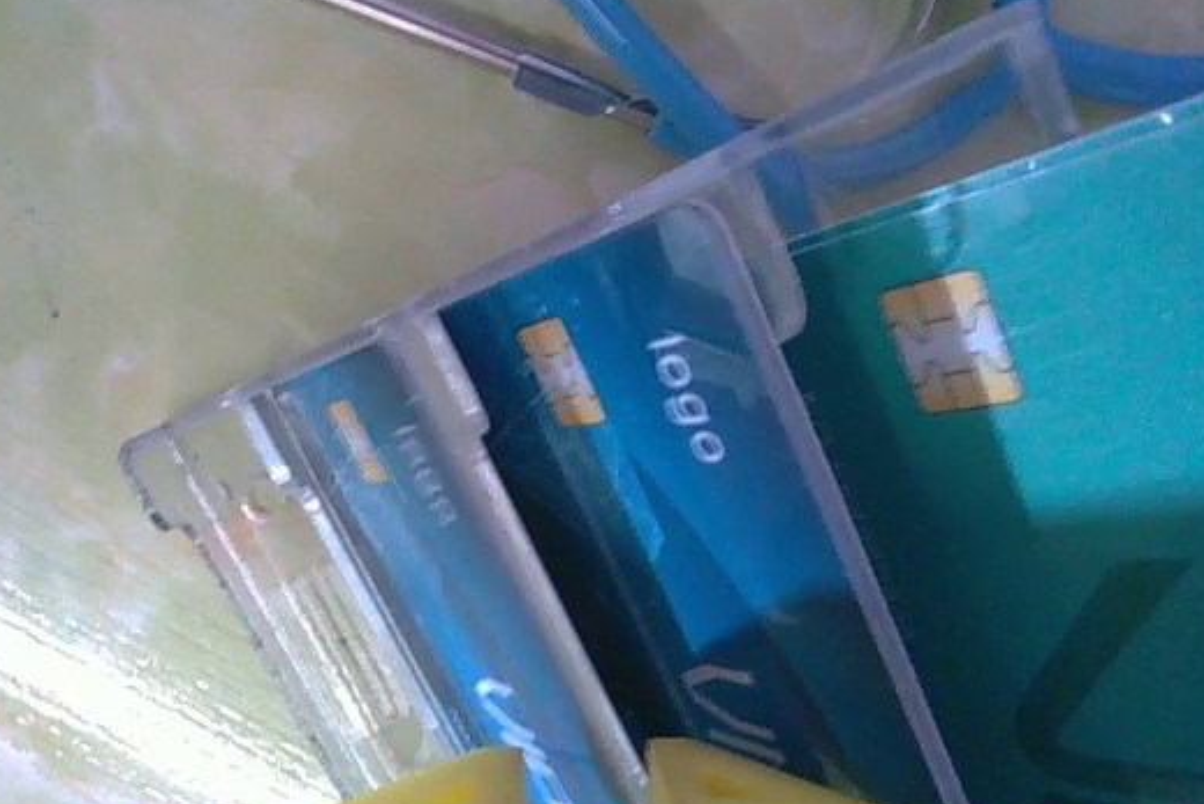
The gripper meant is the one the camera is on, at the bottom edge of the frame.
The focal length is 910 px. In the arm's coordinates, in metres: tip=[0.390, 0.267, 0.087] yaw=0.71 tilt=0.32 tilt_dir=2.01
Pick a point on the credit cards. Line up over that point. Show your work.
Credit cards: pixel (621, 545)
Where the gripper would land: (583, 770)
Error right in the image ~ 0.004 m
Error up in the image ~ 0.026 m
Image right, in the arm's axes = (cos(yaw), sin(yaw)) = (cos(0.71), sin(0.71)) = (0.758, 0.652)
Image up, in the arm's axes = (-sin(yaw), cos(yaw)) = (-0.652, 0.758)
Move = error right * image right + error up * image up = 0.004 * (0.758, 0.652) + 0.026 * (-0.652, 0.758) = (-0.014, 0.022) m
New position = tip + move = (0.390, 0.267) + (-0.014, 0.022) = (0.376, 0.289) m
Distance to move = sqrt((-0.014)**2 + 0.022**2) = 0.026 m
Lined up to begin with (within 0.02 m)? 0.026 >= 0.02, so no
